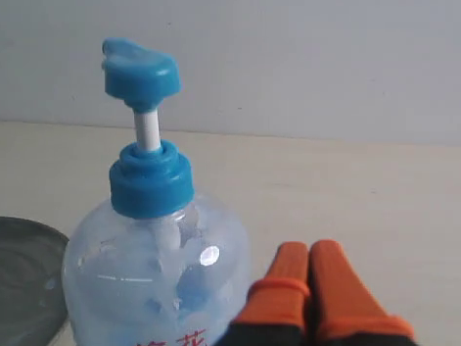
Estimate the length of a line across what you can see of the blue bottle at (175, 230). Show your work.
True size ≈ 7.7 cm
Opposite edges: (88, 214), (247, 243)
Size in the image = √((247 − 88)² + (243 − 214)²) = 162 px
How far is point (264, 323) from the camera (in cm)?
8.0
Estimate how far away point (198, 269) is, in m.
0.215
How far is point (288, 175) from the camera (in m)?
0.635
